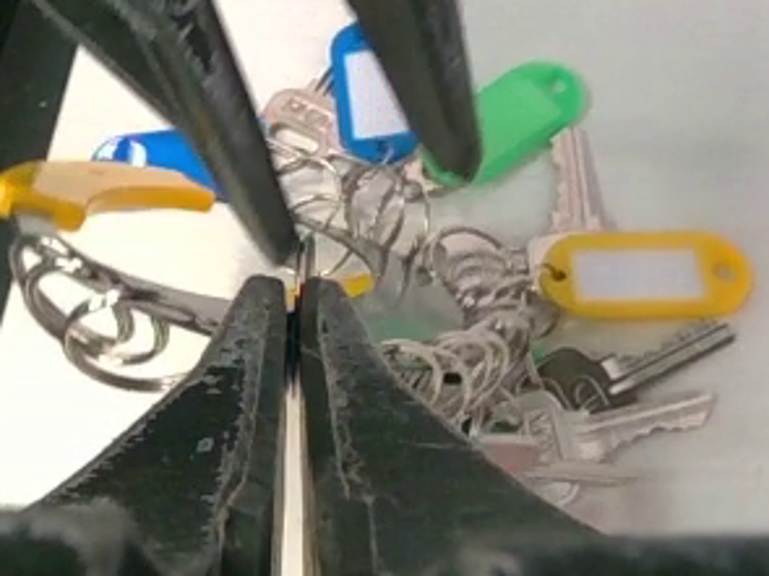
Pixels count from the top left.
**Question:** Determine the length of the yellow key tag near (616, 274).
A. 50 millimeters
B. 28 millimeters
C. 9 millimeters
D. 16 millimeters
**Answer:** A. 50 millimeters

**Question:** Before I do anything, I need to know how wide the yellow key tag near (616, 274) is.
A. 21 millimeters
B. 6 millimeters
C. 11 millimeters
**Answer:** A. 21 millimeters

